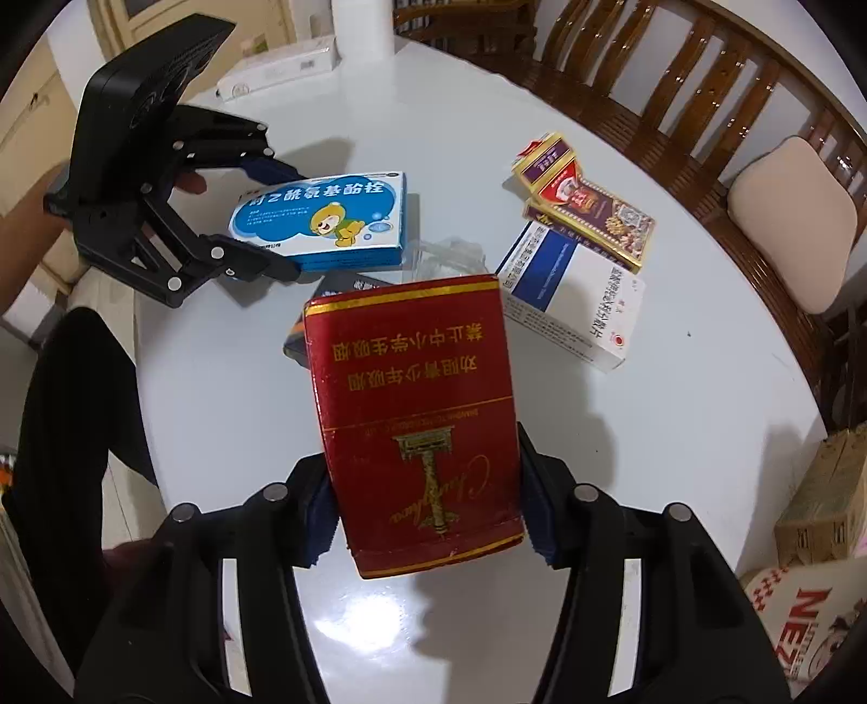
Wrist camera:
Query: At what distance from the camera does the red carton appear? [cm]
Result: 8.7 cm.
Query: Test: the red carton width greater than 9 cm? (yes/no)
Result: No.
